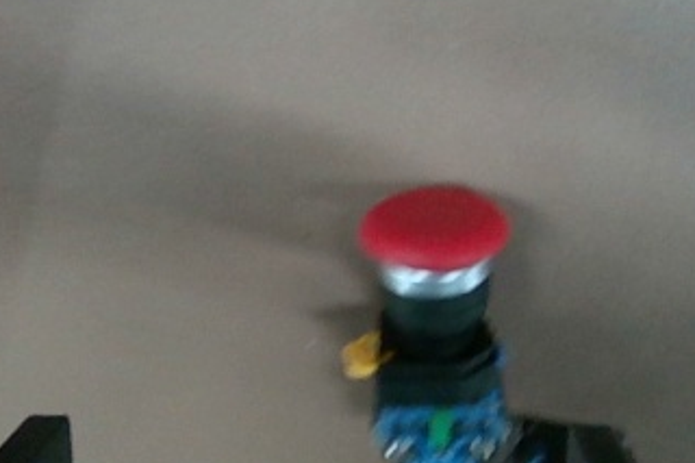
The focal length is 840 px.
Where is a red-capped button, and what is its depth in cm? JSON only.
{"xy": [437, 227], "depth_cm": 21.9}
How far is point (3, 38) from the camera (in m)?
0.23
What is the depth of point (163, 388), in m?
0.26
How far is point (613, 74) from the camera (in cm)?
22.2
